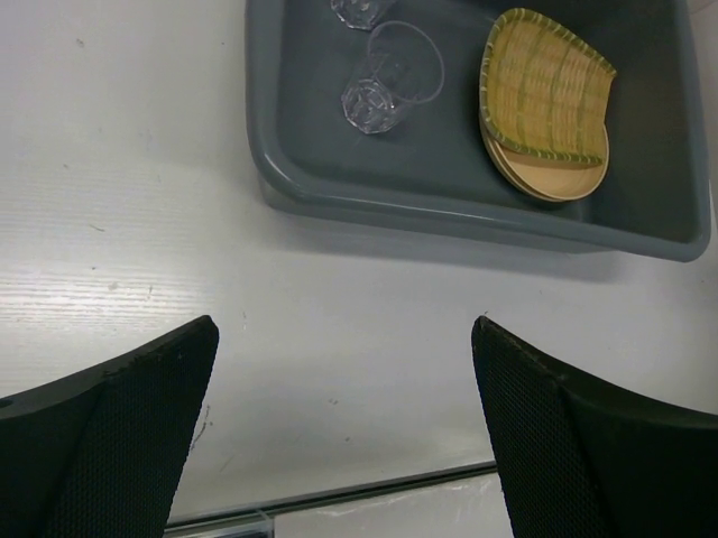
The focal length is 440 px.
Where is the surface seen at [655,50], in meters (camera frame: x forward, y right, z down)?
(0.548, 0.373, -0.280)

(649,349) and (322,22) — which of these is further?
(649,349)

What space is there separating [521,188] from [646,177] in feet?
0.525

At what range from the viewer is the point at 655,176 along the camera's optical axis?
53.4cm

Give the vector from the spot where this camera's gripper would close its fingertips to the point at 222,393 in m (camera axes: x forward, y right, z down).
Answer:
(0.248, -0.117, 0.093)

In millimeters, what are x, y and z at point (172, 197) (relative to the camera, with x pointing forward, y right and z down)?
(401, -171, -69)

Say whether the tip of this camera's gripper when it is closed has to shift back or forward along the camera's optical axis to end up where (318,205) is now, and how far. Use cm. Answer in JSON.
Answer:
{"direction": "forward", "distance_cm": 15.5}

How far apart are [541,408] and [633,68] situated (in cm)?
64.8

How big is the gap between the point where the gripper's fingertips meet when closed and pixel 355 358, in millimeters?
312

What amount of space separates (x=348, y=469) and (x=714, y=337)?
0.655 m

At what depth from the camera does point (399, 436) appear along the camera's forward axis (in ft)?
1.516

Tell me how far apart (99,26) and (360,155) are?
27.2 cm

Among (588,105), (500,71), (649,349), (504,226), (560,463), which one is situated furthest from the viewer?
(649,349)

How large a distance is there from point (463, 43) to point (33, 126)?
0.490 metres

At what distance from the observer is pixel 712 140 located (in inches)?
30.74

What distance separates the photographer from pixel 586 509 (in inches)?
2.92

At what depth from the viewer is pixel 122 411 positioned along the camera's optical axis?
0.090 meters

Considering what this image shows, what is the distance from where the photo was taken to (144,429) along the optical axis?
9.9cm

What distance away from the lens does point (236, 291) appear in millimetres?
414

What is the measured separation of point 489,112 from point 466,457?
0.397 metres

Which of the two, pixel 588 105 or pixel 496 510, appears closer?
pixel 496 510

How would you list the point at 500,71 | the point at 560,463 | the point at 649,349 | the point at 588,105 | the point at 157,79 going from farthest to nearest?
the point at 649,349 → the point at 588,105 → the point at 500,71 → the point at 157,79 → the point at 560,463

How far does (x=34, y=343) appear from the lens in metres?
0.345

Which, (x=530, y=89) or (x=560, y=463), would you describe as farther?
(x=530, y=89)

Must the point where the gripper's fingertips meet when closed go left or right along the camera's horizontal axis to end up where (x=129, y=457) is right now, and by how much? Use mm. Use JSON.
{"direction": "left", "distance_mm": 43}

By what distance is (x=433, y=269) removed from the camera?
50.7 cm

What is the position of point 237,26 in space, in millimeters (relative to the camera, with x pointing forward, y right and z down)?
(449, -125, -254)
